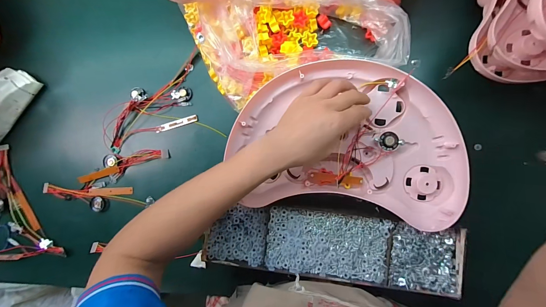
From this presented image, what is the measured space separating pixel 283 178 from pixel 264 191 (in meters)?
0.036

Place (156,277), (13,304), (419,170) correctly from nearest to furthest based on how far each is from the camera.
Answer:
(156,277) → (419,170) → (13,304)

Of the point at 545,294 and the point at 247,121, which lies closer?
the point at 545,294

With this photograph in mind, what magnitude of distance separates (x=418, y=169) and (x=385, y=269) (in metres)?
0.157

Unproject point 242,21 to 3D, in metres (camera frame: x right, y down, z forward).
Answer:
(-0.049, -0.209, 0.406)

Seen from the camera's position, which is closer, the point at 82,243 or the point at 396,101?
the point at 396,101

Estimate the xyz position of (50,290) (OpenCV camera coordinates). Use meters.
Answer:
(-0.548, 0.338, 0.634)

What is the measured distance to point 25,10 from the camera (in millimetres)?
481

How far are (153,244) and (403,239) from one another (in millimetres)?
343

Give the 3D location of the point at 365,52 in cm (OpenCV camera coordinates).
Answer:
(15.6, -17.0, 43.4)

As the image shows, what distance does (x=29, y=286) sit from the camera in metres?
0.595

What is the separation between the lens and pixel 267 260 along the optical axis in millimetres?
394

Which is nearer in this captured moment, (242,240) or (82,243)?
(242,240)

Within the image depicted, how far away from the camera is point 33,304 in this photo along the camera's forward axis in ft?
1.974

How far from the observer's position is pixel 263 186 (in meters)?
0.402

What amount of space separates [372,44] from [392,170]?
215 mm

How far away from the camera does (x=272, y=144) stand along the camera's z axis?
0.309m

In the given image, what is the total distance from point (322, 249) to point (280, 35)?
1.163ft

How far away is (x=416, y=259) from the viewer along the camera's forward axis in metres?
0.380

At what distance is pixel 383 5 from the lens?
1.179ft

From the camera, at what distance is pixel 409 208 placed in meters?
0.382

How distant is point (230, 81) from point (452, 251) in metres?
0.429

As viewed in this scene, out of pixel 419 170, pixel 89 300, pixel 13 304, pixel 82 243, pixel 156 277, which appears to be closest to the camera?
pixel 89 300
